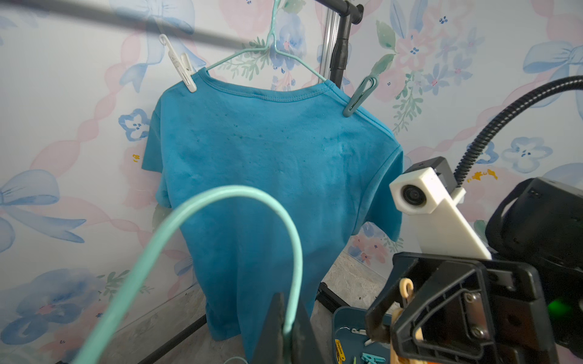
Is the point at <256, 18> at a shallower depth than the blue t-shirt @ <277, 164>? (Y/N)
N
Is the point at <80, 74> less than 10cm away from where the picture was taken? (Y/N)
N
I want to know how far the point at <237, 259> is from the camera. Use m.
Roughly 0.454m.
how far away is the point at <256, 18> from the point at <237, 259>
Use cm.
Just about 55.7cm.
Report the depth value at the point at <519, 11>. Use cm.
I'd say 42.2cm.
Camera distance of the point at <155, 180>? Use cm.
Around 47.6cm.
